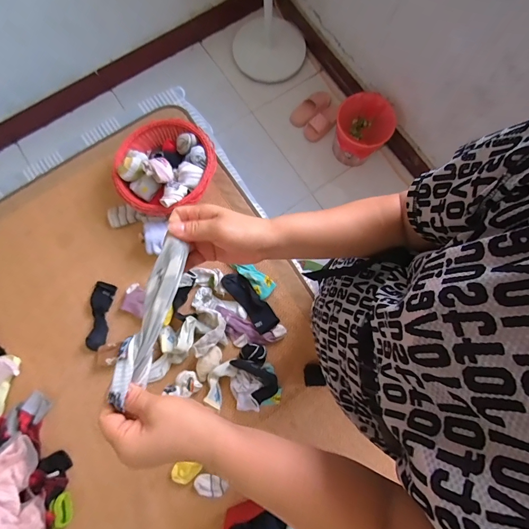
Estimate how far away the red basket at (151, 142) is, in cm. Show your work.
Opposite edges: (112, 166), (217, 166)
Real size ≈ 30.5 cm
Size in pixels = 217 − 112 = 105 px
Focal length ≈ 310 px
Distance from the camera = focal length × real size ÷ size in pixels = 310 × 30.5 ÷ 105 = 90.0 cm
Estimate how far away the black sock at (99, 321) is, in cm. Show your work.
Opposite edges: (106, 282), (92, 351)
Real size ≈ 20.0 cm
Size in pixels = √((106 − 92)² + (351 − 282)²) = 70 px
Distance from the camera = focal length × real size ÷ size in pixels = 310 × 20.0 ÷ 70 = 88.6 cm
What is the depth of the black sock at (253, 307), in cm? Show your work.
Opposite edges: (228, 273), (272, 330)
Real size ≈ 20.0 cm
Size in pixels = √((272 − 228)² + (330 − 273)²) = 72 px
Distance from the camera = focal length × real size ÷ size in pixels = 310 × 20.0 ÷ 72 = 86.1 cm
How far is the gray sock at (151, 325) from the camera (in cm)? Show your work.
Opposite edges: (176, 238), (117, 411)
Real size ≈ 20.0 cm
Size in pixels = √((176 − 117)² + (411 − 238)²) = 183 px
Distance from the camera = focal length × real size ÷ size in pixels = 310 × 20.0 ÷ 183 = 33.9 cm
